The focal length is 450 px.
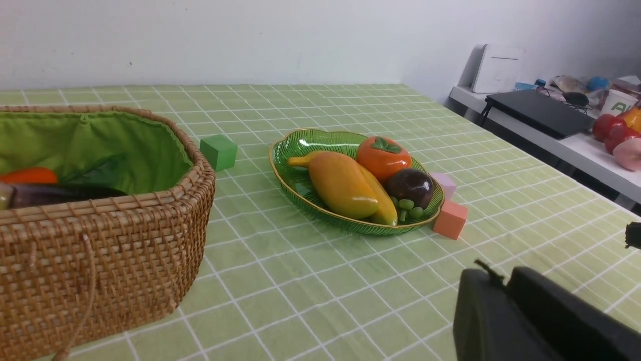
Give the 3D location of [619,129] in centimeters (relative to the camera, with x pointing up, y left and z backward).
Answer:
(13.9, -72.6, -111.7)

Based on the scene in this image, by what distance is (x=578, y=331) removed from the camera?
3.44 inches

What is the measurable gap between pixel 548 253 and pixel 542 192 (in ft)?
0.687

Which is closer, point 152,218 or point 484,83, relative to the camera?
point 152,218

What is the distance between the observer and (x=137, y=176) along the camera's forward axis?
0.422m

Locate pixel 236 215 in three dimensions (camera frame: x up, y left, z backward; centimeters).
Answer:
(-3.4, 10.1, -52.2)

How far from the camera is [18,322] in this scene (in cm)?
30.4

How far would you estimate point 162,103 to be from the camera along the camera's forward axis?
0.709 m

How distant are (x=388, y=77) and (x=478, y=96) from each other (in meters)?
0.322

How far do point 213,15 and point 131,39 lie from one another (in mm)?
135

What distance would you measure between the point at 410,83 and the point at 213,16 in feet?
1.892

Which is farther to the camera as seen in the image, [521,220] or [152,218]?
[521,220]

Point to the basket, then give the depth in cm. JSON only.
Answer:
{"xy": [99, 250], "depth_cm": 30.6}

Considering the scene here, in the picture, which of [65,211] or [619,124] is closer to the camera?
[65,211]

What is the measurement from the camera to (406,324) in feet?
1.489

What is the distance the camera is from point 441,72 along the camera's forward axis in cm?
120.7

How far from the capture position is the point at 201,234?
380 millimetres

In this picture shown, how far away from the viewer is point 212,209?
522 millimetres
